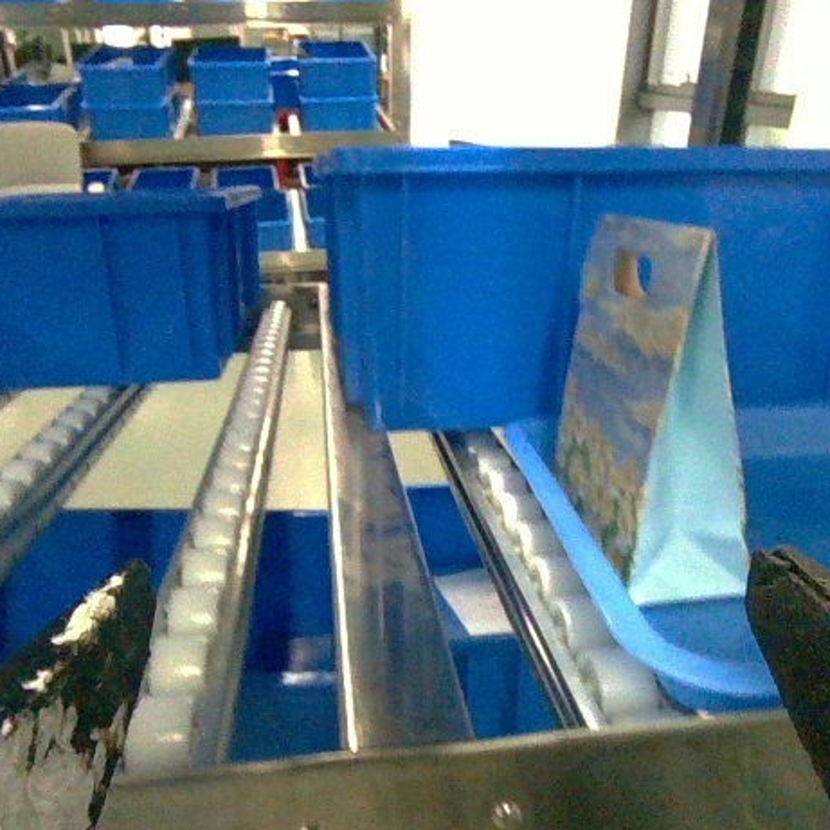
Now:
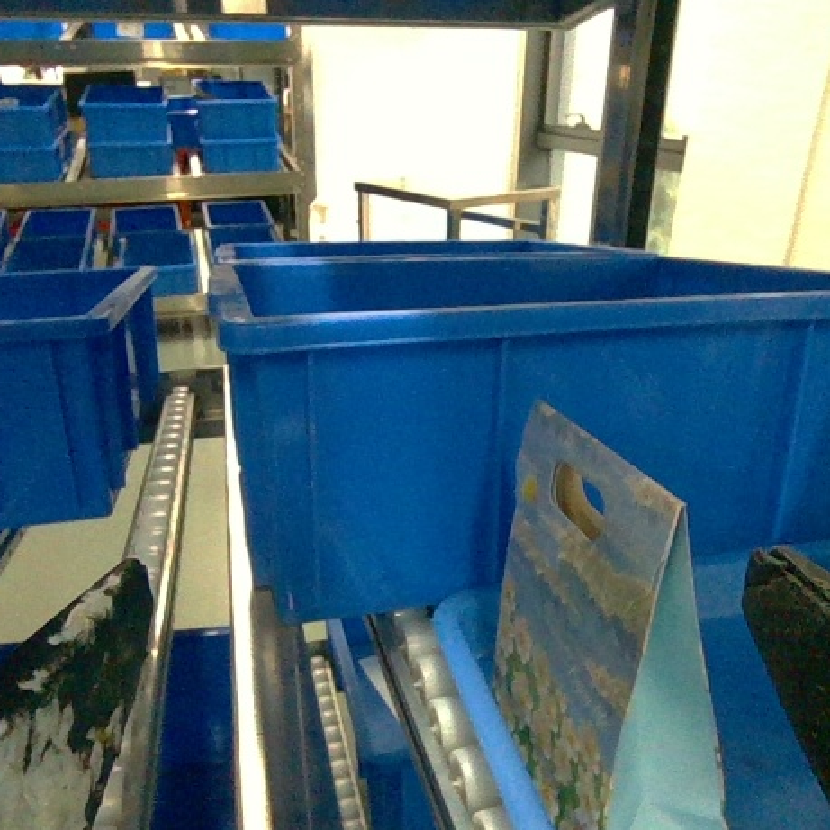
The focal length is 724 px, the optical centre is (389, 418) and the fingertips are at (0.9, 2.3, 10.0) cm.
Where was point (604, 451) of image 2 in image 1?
[654, 224]
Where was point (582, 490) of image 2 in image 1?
[636, 271]
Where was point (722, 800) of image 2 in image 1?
[742, 521]
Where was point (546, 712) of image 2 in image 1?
[596, 472]
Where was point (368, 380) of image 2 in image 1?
[455, 208]
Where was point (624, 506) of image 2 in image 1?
[666, 257]
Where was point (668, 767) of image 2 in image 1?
[695, 490]
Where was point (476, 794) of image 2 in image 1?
[532, 551]
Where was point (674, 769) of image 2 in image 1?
[700, 492]
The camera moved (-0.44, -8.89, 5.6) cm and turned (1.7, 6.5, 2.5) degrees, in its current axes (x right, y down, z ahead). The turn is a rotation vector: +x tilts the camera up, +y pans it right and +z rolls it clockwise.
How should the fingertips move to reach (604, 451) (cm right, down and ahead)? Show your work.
Same point in image 1: (654, 224)
Lens distortion: small
With the camera's turn undone = (654, 224) rotated by (-1.7, -6.5, -2.5) degrees = (555, 244)
Parallax in y = 244 - 451 = -207 px
Pixels from centre = 244 - 418 = -174 px
Depth = (focal length * move down - pixels from centre * move ahead) / parallax = (724 * (-8.89) - (-174) * 5.6) / (-207) = (-6436.36 - (-974.4)) / (-207) = -5461.96 / (-207) = 26.4 cm
Right of the camera = (x - centre x) * depth / focal length = (604 - 389) * 26.4 / 724 = 7.8 cm
Down from the camera = (y - centre y) * depth / focal length = (451 - 418) * 26.4 / 724 = 1.2 cm
From the fingertips = (right, down, depth) - fingertips = (7.8, 1.2, 26.4) - (0.9, 2.3, 10.0) = (6.9, -1.1, 16.4) cm
Is that point where the fingertips would close? no
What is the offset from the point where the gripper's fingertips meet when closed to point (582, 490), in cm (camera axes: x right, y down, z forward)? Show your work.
Same point in image 1: (636, 271)
Lens distortion: small
With the camera's turn undone = (636, 271) rotated by (-1.7, -6.5, -2.5) degrees = (540, 289)
Parallax in y = 289 - 490 = -201 px
Pixels from centre = 289 - 418 = -129 px
Depth = (focal length * move down - pixels from centre * move ahead) / parallax = (724 * (-8.89) - (-129) * 5.6) / (-201) = (-6436.36 - (-722.4)) / (-201) = -5713.96 / (-201) = 28.4 cm
Right of the camera = (x - centre x) * depth / focal length = (582 - 389) * 28.4 / 724 = 7.6 cm
Down from the camera = (y - centre y) * depth / focal length = (490 - 418) * 28.4 / 724 = 2.8 cm
From the fingertips = (right, down, depth) - fingertips = (7.6, 2.8, 28.4) - (0.9, 2.3, 10.0) = (6.7, 0.5, 18.4) cm
Is that point where the fingertips would close? no
